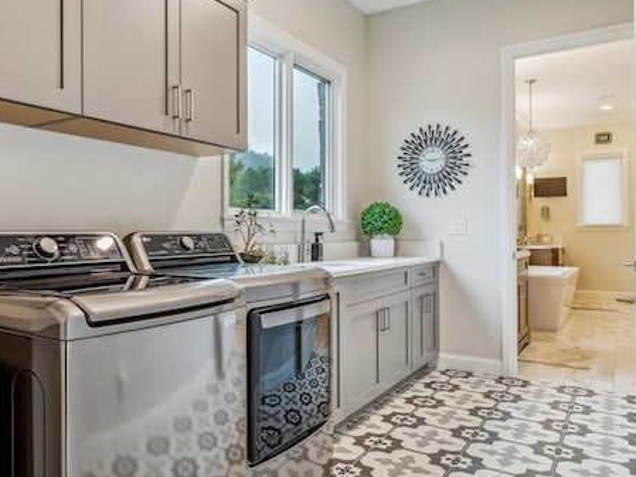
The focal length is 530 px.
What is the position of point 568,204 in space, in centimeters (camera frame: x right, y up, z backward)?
(408, 56, -907)

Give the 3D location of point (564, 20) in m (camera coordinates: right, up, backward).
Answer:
(1.65, 1.47, -3.73)

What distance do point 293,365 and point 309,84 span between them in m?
2.41

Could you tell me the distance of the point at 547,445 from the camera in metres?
2.67

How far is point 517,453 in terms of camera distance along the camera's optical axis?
8.40 feet

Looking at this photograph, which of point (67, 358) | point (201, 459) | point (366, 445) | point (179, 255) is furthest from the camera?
point (366, 445)

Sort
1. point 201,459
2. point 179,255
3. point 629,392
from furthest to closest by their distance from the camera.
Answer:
point 629,392
point 179,255
point 201,459

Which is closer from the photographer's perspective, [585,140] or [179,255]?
[179,255]

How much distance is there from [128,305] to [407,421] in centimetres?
212

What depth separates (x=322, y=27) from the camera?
12.2 feet

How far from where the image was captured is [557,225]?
9.15m

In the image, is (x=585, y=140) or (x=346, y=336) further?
(x=585, y=140)

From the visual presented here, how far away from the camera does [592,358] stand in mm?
4539

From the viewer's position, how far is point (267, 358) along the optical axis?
5.85 feet

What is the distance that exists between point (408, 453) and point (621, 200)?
763 centimetres

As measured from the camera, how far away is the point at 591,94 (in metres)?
7.13

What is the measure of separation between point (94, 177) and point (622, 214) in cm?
867

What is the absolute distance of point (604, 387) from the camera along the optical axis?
3697mm

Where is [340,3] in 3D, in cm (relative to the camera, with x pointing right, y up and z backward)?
(16, 176, -397)

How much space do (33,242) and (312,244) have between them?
1.96 meters

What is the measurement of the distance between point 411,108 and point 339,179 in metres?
0.85

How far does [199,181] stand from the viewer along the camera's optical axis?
2.53m

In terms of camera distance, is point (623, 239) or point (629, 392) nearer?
point (629, 392)
